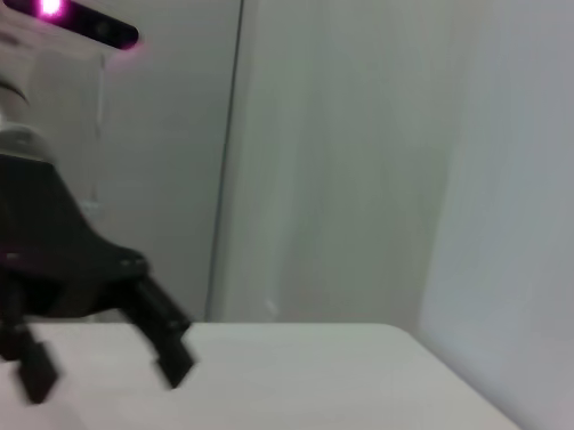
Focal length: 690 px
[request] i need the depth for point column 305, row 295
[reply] 144.1 cm
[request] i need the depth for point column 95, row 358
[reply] 70.9 cm
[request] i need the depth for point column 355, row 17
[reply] 127.1 cm
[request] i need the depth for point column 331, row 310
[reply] 133.6 cm
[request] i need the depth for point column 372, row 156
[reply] 121.6 cm
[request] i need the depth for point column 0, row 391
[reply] 62.6 cm
